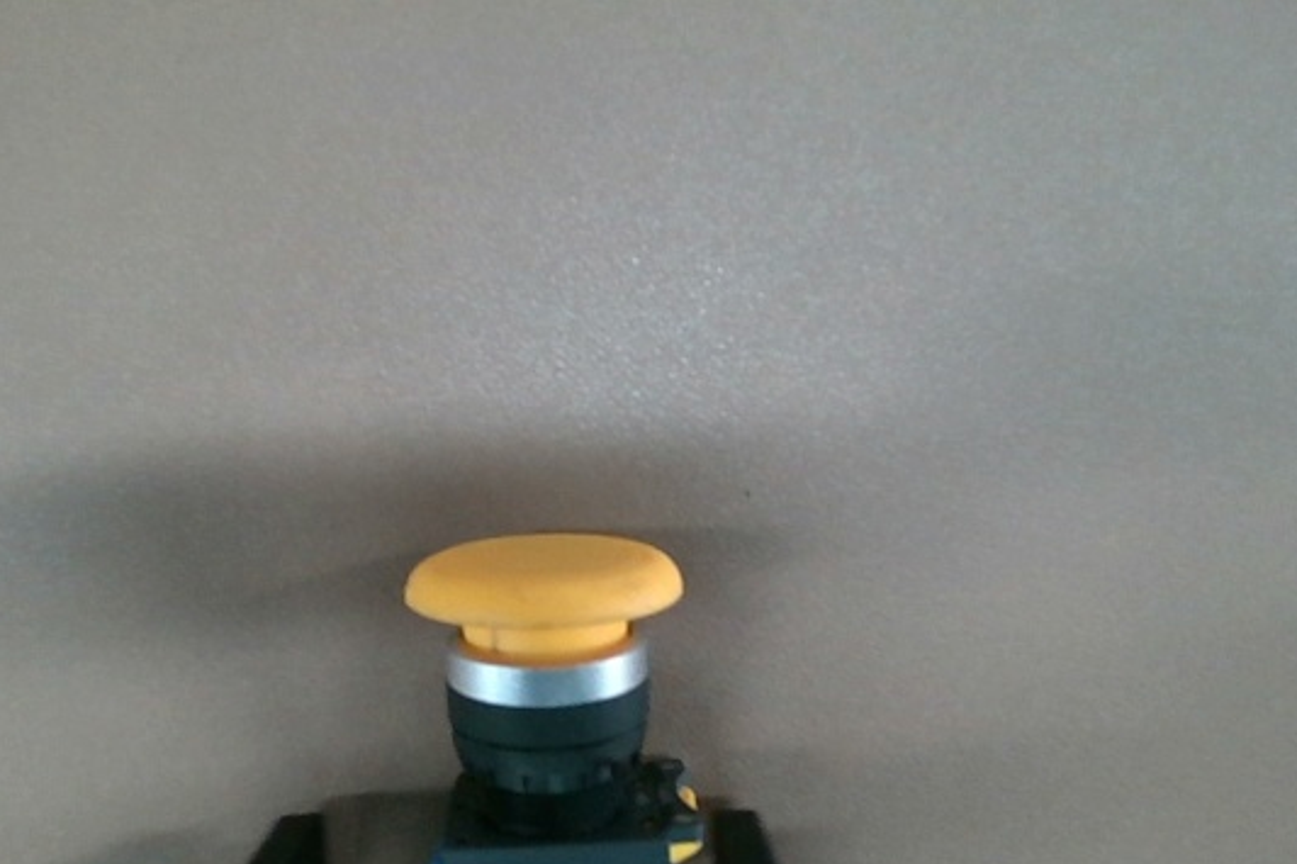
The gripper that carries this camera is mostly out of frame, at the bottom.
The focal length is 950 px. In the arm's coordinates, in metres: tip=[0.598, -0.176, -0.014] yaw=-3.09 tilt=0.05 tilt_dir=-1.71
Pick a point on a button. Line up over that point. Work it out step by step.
Button: pixel (546, 750)
Where the gripper would land: (518, 850)
Gap right in the image ≈ 0.005 m
Gap up in the image ≈ 0.027 m
Image right, in the arm's axes = (cos(yaw), sin(yaw)) = (cos(-3.09), sin(-3.09)) = (-0.999, -0.052)
Image up, in the arm's axes = (-sin(yaw), cos(yaw)) = (0.052, -0.999)
Move = gap right × image right + gap up × image up = 0.005 × (-0.999, -0.052) + 0.027 × (0.052, -0.999) = (-0.004, -0.027) m
Target = tip + move = (0.598, -0.176) + (-0.004, -0.027) = (0.594, -0.203) m
Distance to move = √((-0.004)² + (-0.027)²) = 0.027 m
Lined up before the move (within 0.02 m)? 0.027 ≥ 0.02, so no
